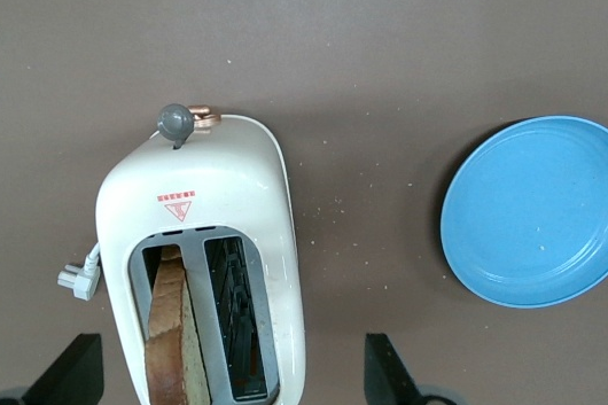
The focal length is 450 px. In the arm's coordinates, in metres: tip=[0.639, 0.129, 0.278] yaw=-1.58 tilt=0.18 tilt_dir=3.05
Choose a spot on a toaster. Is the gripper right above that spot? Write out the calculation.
Toaster: at (236, 193)
Where the gripper would land: (249, 219)
Error right in the image ~ -0.008 m
Error up in the image ~ 0.018 m
Image right, in the arm's axes = (cos(yaw), sin(yaw)) = (cos(-1.58), sin(-1.58)) = (-0.009, -1.000)
Image up, in the arm's axes = (-sin(yaw), cos(yaw)) = (1.000, -0.009)
Move = error right * image right + error up * image up = -0.008 * (-0.009, -1.000) + 0.018 * (1.000, -0.009) = (0.018, 0.008) m
New position = tip + move = (0.639, 0.129) + (0.018, 0.008) = (0.657, 0.137) m
Distance to move = sqrt(0.018**2 + 0.008**2) = 0.01970 m
Lined up (within 0.02 m)? 0.01970 < 0.02, so yes
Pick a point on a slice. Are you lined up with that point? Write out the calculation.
Slice: at (176, 353)
Where the gripper would land: (249, 219)
Error right in the image ~ -0.040 m
Error up in the image ~ -0.054 m
Image right, in the arm's axes = (cos(yaw), sin(yaw)) = (cos(-1.58), sin(-1.58)) = (-0.009, -1.000)
Image up, in the arm's axes = (-sin(yaw), cos(yaw)) = (1.000, -0.009)
Move = error right * image right + error up * image up = -0.040 * (-0.009, -1.000) + (-0.054) * (1.000, -0.009) = (-0.054, 0.040) m
New position = tip + move = (0.639, 0.129) + (-0.054, 0.040) = (0.585, 0.169) m
Distance to move = sqrt((-0.054)**2 + 0.040**2) = 0.067 m
Lined up (within 0.02 m)? 0.067 >= 0.02, so no
